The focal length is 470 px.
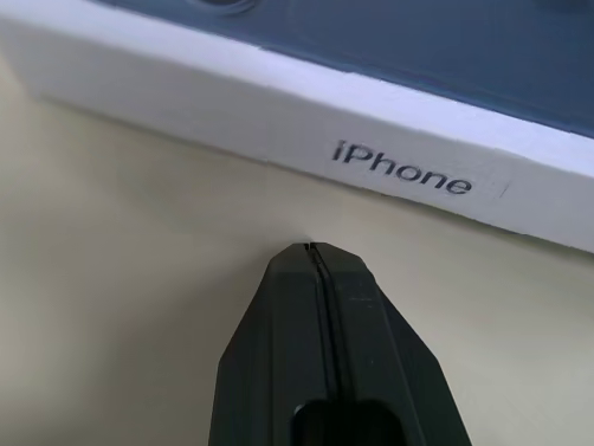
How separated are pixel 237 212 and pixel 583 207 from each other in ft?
0.217

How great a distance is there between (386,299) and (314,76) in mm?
38

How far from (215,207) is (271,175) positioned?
14mm

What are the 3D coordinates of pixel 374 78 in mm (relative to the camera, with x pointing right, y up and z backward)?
(13, 25, -80)

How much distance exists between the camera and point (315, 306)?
6.9cm

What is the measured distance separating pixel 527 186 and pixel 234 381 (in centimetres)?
6.1

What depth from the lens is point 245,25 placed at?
3.17 inches

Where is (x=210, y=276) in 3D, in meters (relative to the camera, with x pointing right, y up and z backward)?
(-0.018, -0.011, -0.093)

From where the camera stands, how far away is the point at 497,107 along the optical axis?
83 mm

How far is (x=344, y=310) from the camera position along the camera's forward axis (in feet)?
0.224

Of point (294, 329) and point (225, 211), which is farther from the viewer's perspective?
point (225, 211)

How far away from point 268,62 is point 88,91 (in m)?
0.038

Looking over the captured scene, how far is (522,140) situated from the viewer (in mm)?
81

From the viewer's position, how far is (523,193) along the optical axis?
8.8 cm

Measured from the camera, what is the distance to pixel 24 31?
7.7 cm

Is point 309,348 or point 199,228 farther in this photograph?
point 199,228

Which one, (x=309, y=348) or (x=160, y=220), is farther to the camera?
(x=160, y=220)

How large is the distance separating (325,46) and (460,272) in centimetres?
5.6

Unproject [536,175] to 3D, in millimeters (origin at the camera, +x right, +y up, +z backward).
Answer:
(41, 8, -83)

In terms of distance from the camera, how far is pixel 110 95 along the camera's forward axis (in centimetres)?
8.8

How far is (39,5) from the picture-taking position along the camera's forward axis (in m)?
0.076
